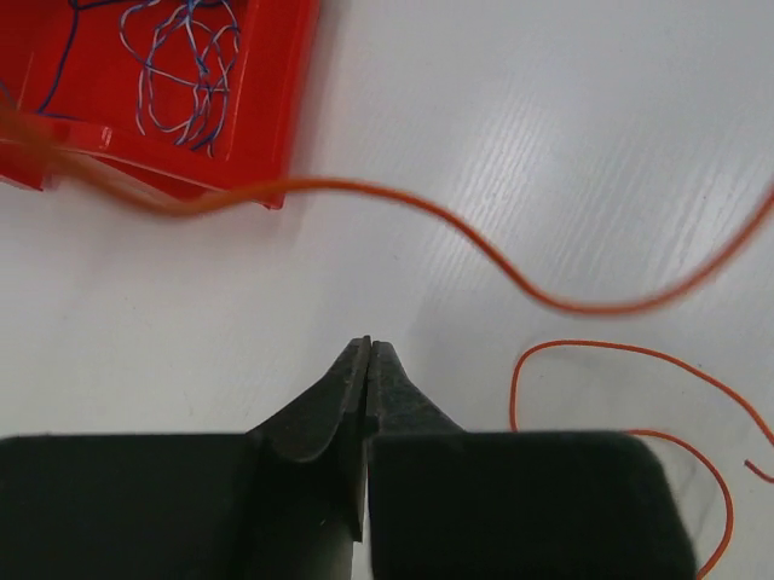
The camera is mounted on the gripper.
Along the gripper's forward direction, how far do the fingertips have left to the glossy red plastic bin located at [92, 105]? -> roughly 14.9 centimetres
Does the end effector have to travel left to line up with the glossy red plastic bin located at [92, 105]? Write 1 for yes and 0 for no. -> 1
